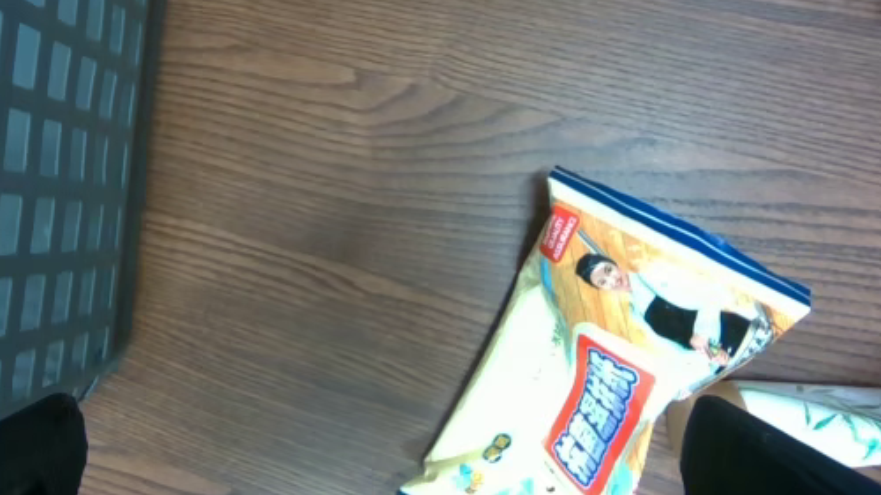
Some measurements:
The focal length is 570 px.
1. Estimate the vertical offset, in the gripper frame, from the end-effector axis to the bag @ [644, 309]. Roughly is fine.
down: 89 millimeters
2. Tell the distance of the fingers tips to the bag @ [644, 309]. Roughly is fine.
230 millimeters
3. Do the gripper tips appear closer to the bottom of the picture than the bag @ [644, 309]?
yes
